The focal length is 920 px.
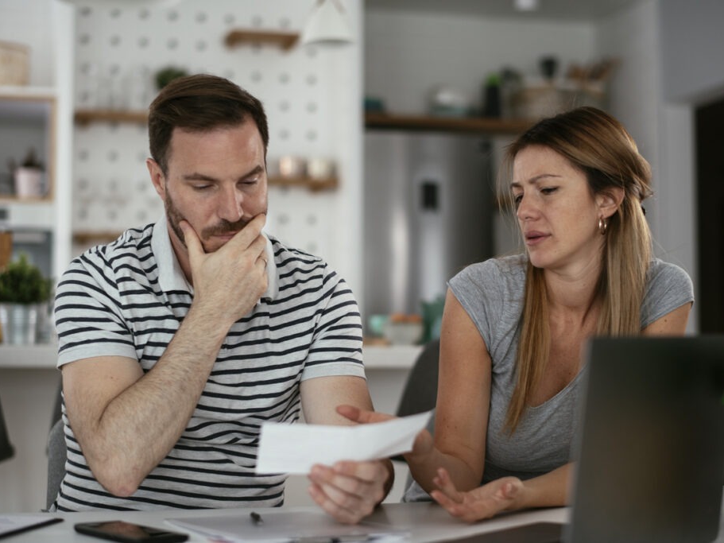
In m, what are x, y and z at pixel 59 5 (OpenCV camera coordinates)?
(-1.55, -1.36, 4.70)

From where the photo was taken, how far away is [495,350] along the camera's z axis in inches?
64.6

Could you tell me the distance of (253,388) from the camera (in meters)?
1.55

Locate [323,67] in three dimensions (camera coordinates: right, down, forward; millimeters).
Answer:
(-213, -1113, 5020)

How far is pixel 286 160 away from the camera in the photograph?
4.78 metres

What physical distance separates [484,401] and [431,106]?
3914 mm

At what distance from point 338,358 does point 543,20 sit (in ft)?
14.9

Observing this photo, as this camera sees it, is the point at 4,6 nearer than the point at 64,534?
No

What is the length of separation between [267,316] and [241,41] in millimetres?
3530

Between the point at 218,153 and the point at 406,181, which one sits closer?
the point at 218,153

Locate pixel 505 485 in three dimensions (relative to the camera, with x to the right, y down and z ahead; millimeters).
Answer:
(194, 288, 1235)

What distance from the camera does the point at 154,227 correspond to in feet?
5.41

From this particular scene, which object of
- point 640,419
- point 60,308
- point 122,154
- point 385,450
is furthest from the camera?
point 122,154

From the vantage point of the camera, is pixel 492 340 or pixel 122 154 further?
pixel 122 154

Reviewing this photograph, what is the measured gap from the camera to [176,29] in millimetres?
4879

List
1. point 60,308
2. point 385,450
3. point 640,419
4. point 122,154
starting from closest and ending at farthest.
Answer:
point 640,419
point 385,450
point 60,308
point 122,154

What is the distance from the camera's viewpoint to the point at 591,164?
5.52 feet

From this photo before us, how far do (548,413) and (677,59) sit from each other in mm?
3824

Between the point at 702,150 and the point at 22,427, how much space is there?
379 centimetres

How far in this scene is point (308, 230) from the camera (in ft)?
16.3

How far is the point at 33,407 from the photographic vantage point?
2.75 m

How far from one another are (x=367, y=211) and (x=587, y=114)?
10.9 ft

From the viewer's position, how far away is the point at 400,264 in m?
5.01
